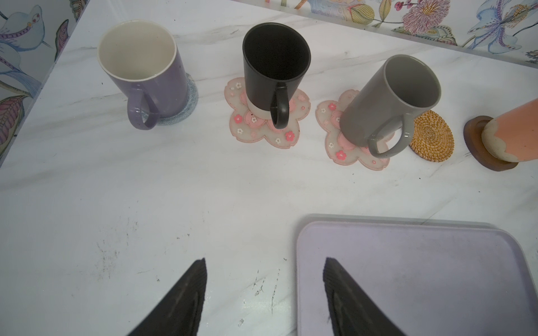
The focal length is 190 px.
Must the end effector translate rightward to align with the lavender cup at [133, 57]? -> No
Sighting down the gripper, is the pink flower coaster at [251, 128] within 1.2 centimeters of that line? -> No
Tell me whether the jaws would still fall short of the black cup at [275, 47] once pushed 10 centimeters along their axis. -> Yes
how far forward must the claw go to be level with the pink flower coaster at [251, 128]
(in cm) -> 24.2 centimeters
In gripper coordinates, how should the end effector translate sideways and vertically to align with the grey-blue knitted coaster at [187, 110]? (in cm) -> 12.6 centimeters to the left, 2.3 centimeters up
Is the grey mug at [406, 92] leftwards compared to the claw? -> No
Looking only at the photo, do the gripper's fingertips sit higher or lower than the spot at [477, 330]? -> Higher
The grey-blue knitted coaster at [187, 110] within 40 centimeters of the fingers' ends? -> Yes
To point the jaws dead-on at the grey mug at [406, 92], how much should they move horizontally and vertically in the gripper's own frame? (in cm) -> 20.6 centimeters to the right, 5.0 centimeters up
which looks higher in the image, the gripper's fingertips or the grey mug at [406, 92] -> The grey mug at [406, 92]
